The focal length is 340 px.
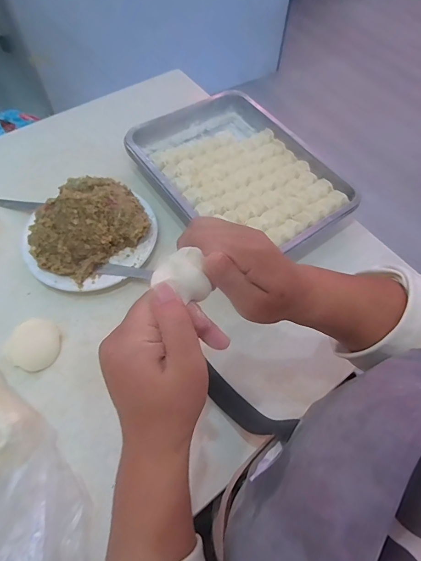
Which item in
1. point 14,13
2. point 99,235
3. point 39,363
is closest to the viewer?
point 39,363

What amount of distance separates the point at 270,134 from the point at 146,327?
0.575m

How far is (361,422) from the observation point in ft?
0.755

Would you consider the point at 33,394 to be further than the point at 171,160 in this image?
No

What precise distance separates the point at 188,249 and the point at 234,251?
0.105 ft

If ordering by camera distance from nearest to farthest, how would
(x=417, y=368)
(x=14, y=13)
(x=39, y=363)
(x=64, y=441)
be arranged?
(x=417, y=368), (x=64, y=441), (x=39, y=363), (x=14, y=13)

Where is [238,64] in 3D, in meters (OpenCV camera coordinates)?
(0.156, -1.223, 1.890)

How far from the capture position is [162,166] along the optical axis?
0.627 meters

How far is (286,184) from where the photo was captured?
61.0 centimetres

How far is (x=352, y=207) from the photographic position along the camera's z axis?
580 millimetres

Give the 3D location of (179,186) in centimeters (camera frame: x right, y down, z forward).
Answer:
(-5.6, -16.9, 61.0)

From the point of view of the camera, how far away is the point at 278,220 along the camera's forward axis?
0.582 m

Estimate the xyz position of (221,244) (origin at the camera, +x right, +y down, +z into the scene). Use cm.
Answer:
(0.8, -2.5, 23.1)

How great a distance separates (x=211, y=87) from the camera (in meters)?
2.001

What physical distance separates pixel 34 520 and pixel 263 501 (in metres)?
0.276

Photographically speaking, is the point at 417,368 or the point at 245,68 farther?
the point at 245,68

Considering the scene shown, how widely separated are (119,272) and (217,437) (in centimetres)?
28.6

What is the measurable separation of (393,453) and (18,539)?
0.372 m

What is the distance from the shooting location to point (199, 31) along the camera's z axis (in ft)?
5.694

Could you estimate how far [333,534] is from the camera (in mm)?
186

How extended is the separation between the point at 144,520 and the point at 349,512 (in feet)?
0.384

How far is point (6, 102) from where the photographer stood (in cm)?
212.0

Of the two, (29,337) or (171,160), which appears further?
(171,160)
